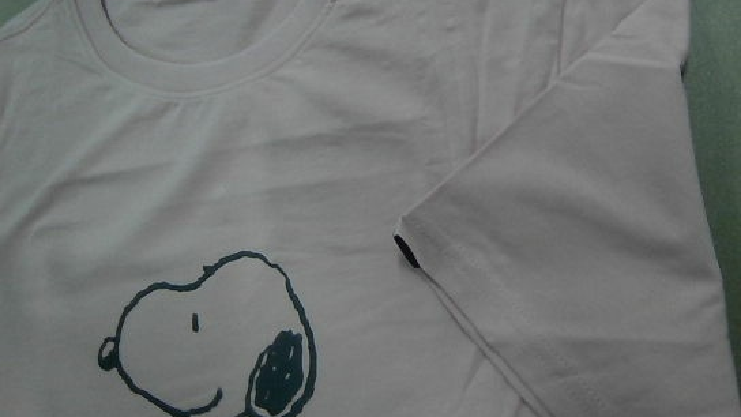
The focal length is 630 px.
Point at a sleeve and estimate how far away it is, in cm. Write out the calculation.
Location: (564, 248)
Opposite edges: (400, 220), (697, 183)
Apparent span = sqrt((697 - 400)^2 + (220 - 183)^2) = 299 px
Real span: about 12.4 cm
Distance from the camera = focal length * real span / apparent span = 630 * 12.4 / 299 = 26.1 cm
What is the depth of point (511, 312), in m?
0.26
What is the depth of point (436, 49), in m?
0.30
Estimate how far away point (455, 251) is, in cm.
27.1
